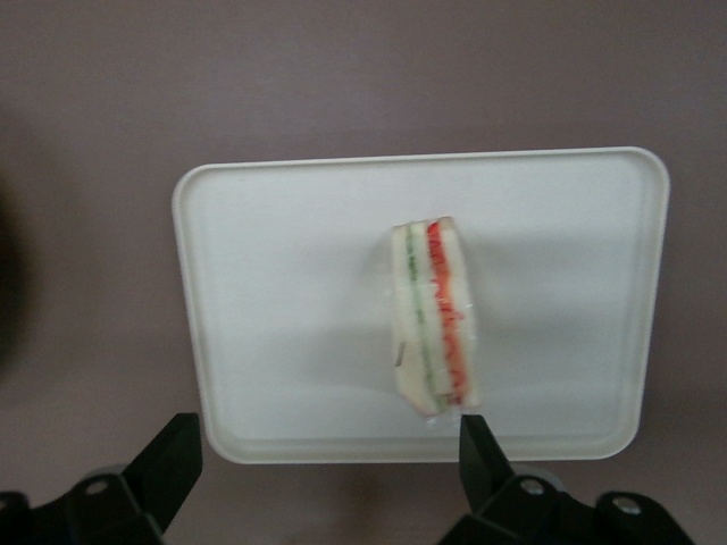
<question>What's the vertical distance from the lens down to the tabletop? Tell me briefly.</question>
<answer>The lens's height over the tabletop is 353mm.</answer>
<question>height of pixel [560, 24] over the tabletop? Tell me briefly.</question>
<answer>Measured up from the tabletop, pixel [560, 24] is at 0mm.</answer>
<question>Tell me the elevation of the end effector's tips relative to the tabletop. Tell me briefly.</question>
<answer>To bring its tips level with the tabletop, the hand must descend 208mm.</answer>
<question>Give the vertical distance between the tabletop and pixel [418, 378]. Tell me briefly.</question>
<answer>Measured up from the tabletop, pixel [418, 378] is at 91mm.</answer>
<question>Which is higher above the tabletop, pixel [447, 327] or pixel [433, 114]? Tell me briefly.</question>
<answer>Of pixel [447, 327] and pixel [433, 114], pixel [447, 327] is higher.</answer>
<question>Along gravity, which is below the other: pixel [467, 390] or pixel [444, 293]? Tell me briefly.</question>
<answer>The one that's lower is pixel [444, 293].</answer>
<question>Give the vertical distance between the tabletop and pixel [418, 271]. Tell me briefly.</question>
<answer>Pixel [418, 271] is 42mm above the tabletop.</answer>
